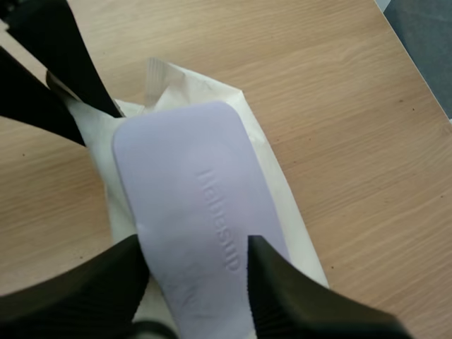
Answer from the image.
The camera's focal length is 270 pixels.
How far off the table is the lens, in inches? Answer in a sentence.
The camera is at 8.7 inches.
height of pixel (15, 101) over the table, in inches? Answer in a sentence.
Its height is 4.5 inches.
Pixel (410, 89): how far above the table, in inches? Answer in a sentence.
It's 0.0 inches up.
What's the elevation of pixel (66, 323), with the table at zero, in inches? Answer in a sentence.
It's 5.3 inches up.
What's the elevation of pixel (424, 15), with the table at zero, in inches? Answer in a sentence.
It's 1.1 inches up.
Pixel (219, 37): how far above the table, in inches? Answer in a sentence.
Its height is 0.0 inches.
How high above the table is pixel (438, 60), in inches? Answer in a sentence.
It's 0.7 inches up.
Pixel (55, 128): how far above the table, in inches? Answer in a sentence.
It's 3.9 inches up.
